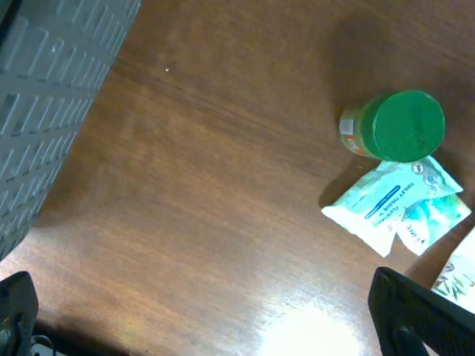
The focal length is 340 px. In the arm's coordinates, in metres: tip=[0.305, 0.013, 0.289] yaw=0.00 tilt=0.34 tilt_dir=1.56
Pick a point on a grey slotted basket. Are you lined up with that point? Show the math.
Grey slotted basket: at (3, 114)
Going straight down, the gripper lands at: (204, 169)
Gap right in the image ≈ -0.108 m
Gap up in the image ≈ 0.052 m
Image right, in the arm's axes = (cos(yaw), sin(yaw)) = (cos(0.00), sin(0.00)) = (1.000, 0.000)
Image up, in the arm's axes = (-sin(yaw), cos(yaw)) = (0.000, 1.000)
Move = gap right × image right + gap up × image up = -0.108 × (1.000, 0.000) + 0.052 × (0.000, 1.000) = (-0.108, 0.052) m
Goal = tip + move = (0.305, 0.013) + (-0.108, 0.052) = (0.197, 0.065) m
Distance to move = √((-0.108)² + 0.052²) = 0.120 m
Lined up (within 0.02 m)? 0.120 ≥ 0.02, so no
